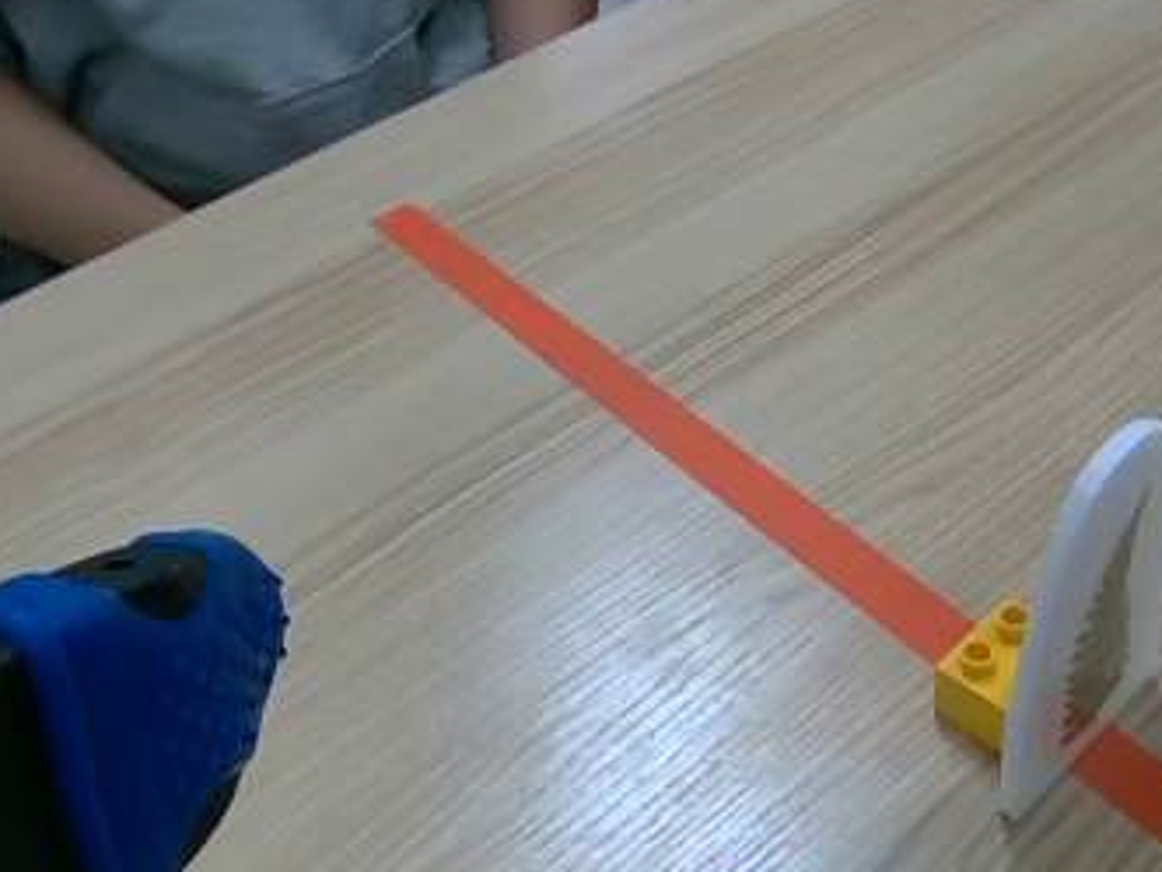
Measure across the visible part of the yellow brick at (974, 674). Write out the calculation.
Real size ≈ 3.0 cm
Opposite edges: (961, 733), (988, 617)
Size in the image = √((988 − 961)² + (733 − 617)²) = 119 px
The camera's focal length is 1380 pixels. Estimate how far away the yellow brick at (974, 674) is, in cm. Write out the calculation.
Distance from the camera = focal length × real size / size in the image = 1380 × 3.0 / 119 = 34.8 cm
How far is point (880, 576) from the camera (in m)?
0.389
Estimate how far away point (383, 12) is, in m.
0.730
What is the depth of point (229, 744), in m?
0.107
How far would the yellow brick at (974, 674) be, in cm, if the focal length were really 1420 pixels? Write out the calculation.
Distance from the camera = focal length × real size / size in the image = 1420 × 3.0 / 119 = 35.8 cm
